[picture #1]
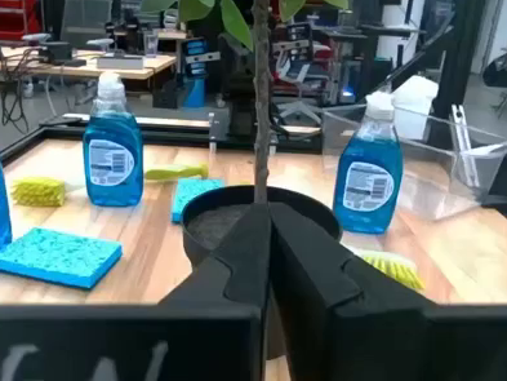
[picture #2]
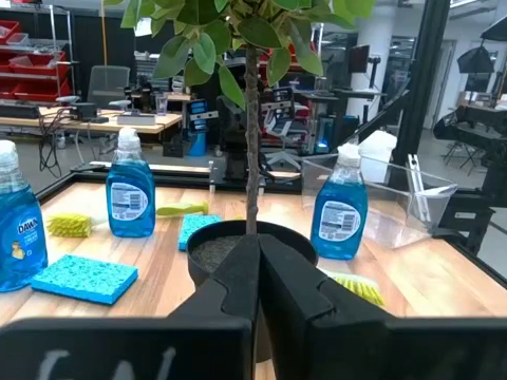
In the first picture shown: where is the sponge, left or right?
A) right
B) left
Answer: B
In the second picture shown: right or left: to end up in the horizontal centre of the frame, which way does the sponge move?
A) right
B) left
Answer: A
